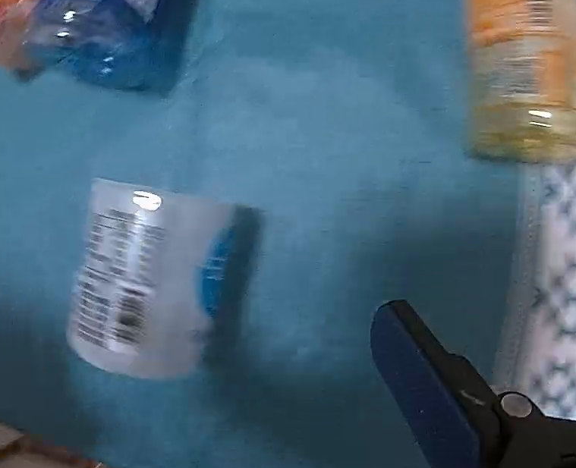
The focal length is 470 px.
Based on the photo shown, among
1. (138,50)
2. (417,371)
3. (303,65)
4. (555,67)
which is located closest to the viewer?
(417,371)

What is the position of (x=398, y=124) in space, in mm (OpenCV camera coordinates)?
(52, -48, 207)

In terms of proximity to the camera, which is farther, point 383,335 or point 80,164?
point 80,164

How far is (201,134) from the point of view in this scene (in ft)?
0.722

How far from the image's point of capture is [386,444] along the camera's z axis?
8.24 inches

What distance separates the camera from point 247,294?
21.8cm

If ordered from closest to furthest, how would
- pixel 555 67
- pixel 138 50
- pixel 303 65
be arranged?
pixel 555 67
pixel 138 50
pixel 303 65

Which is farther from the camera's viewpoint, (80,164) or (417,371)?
(80,164)

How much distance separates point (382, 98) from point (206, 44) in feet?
0.302

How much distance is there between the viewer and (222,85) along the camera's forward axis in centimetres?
21.8

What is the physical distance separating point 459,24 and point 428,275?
0.391 ft

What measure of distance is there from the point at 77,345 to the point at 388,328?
4.83 inches

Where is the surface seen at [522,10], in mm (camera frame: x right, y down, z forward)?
(93, -77, 145)

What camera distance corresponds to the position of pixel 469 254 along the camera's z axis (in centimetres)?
20.4

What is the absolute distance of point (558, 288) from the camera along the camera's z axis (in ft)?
0.648

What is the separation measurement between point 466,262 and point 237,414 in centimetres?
12.9

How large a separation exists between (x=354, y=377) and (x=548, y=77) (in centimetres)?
15.1

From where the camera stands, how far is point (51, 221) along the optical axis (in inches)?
9.18

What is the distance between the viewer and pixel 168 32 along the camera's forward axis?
8.71 inches

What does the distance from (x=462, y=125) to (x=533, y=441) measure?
162mm

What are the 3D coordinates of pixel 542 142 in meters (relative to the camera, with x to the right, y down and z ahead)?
(0.107, -0.032, 0.170)

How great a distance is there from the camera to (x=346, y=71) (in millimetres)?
210
